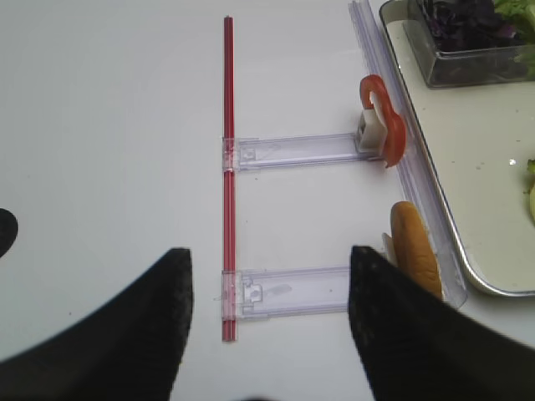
Prompt: Where does the tomato slice @ (372, 83) sit laterally compared with the fingertips (millimeters)?
Response: 97 right

Prompt: Please report the distance between the fingertips and the red rod @ (229, 190). I need it in millimeters. Leave out the unit.
Response: 269

Prompt: Would the gripper still be short of the tomato slice @ (372, 83) after advancing 210 millimeters in the direction it points?
Response: yes

Prompt: Gripper vs the tomato slice @ (372, 83) in the camera picture: move up or move down to point straight at it?
Response: up

